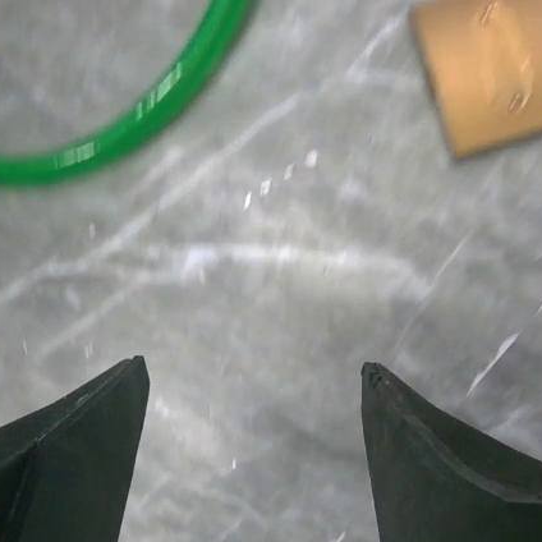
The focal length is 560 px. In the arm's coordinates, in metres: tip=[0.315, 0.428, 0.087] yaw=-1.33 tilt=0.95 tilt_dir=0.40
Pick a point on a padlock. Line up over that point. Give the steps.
Padlock: at (511, 92)
Going straight down, the gripper lands at: (294, 363)
Offset right in the image ≈ 0.078 m
Offset up in the image ≈ 0.094 m
Image right, in the arm's axes = (cos(yaw), sin(yaw)) = (cos(-1.33), sin(-1.33)) = (0.238, -0.971)
Image up, in the arm's axes = (-sin(yaw), cos(yaw)) = (0.971, 0.238)
Move = offset right × image right + offset up × image up = 0.078 × (0.238, -0.971) + 0.094 × (0.971, 0.238) = (0.110, -0.053) m
Target = tip + move = (0.315, 0.428) + (0.110, -0.053) = (0.425, 0.375) m
Distance to move = √(0.110² + (-0.053)²) = 0.122 m
Lined up to begin with (within 0.02 m)? 0.122 ≥ 0.02, so no
